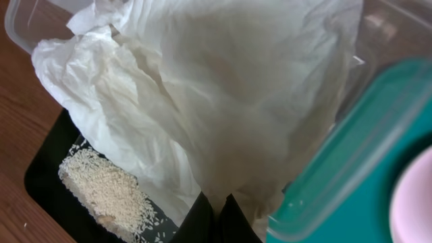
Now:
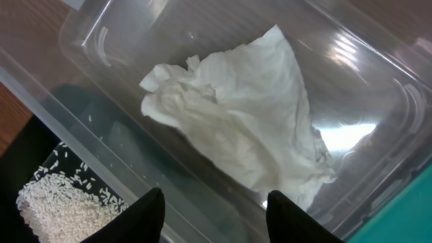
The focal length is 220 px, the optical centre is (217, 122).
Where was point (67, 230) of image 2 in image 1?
[98, 189]
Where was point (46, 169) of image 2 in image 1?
[77, 146]
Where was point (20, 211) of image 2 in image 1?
[62, 180]
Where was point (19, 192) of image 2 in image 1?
[60, 165]
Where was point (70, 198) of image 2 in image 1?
[98, 165]
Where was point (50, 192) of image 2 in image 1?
[82, 163]
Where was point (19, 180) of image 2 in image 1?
[58, 157]
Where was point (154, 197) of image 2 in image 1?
on the gripper
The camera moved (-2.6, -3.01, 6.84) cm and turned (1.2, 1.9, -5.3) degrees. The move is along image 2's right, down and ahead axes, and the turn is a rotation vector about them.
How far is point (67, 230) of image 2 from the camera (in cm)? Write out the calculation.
Same point in image 1: (98, 189)
Lens distortion: small
Without the rotation = (98, 189) rotated by (-1.2, -1.9, 5.3) degrees = (82, 183)
Disparity in y = 183 − 230 = -47 px
Pixels from centre = 183 − 122 = 61 px
Depth = (focal length × move down − pixels from centre × move ahead) ÷ disparity = (220 × (-3.01) − 61 × 6.84) ÷ (-47) = (-662.2 − 417.24) ÷ (-47) = -1079.44 ÷ (-47) = 23.0 cm
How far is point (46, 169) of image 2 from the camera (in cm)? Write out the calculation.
Same point in image 1: (77, 146)
Lens distortion: small
Without the rotation = (77, 146) rotated by (-1.2, -1.9, 5.3) degrees = (64, 138)
Disparity in y = 138 − 169 = -31 px
Pixels from centre = 138 − 122 = 16 px
Depth = (focal length × move down − pixels from centre × move ahead) ÷ disparity = (220 × (-3.01) − 16 × 6.84) ÷ (-31) = (-662.2 − 109.44) ÷ (-31) = -771.64 ÷ (-31) = 24.9 cm
